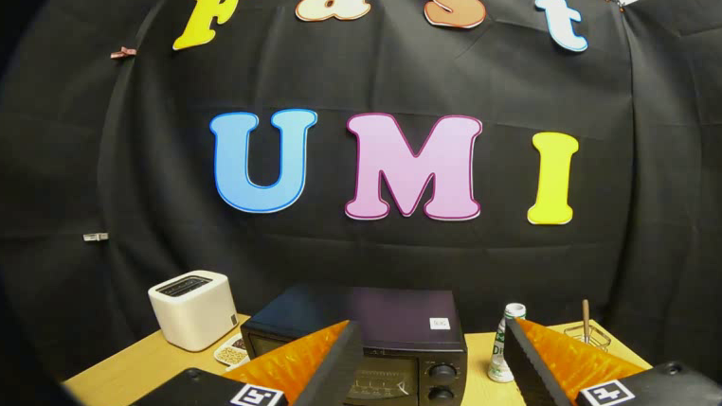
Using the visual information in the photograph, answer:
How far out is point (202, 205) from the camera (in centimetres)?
83.6

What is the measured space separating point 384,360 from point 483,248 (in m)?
0.54

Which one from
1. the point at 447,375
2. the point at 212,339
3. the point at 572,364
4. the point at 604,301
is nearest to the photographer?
the point at 572,364

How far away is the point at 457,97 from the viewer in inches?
30.55

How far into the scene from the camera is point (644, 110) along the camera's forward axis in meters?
0.69

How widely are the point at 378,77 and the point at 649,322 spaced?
1263 millimetres

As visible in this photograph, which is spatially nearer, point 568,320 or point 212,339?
point 212,339

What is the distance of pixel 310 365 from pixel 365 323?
1.171 ft

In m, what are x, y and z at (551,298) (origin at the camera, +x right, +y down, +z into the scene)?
(0.576, 0.358, 0.797)

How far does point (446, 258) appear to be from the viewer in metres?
0.81

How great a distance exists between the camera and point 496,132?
775mm

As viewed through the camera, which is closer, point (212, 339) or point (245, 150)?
point (212, 339)

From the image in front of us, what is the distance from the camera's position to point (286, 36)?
0.79 metres

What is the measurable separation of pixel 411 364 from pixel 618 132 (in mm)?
1016

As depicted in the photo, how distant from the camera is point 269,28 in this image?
0.79m

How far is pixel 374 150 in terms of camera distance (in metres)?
0.80

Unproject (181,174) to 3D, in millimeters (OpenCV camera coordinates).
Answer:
(-559, -89, 833)

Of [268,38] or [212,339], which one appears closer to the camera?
[212,339]

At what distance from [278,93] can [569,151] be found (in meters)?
0.88

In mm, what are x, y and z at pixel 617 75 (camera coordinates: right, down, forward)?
(872, -533, 727)

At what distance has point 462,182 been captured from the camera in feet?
2.59

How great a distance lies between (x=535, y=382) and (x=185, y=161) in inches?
38.82

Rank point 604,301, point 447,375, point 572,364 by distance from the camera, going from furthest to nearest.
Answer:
point 604,301, point 447,375, point 572,364
